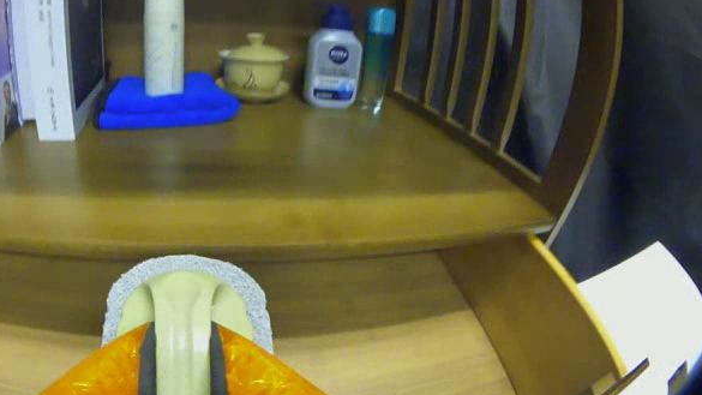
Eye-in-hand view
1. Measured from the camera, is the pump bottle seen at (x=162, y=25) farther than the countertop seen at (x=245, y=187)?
Yes.
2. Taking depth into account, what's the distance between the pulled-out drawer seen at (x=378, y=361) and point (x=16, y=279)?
30.3 centimetres.
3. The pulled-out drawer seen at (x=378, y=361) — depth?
27.2 centimetres.
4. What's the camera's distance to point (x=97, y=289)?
25.6 centimetres.
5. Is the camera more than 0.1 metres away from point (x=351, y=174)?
Yes.
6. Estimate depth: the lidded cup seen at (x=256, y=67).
38.4 centimetres.
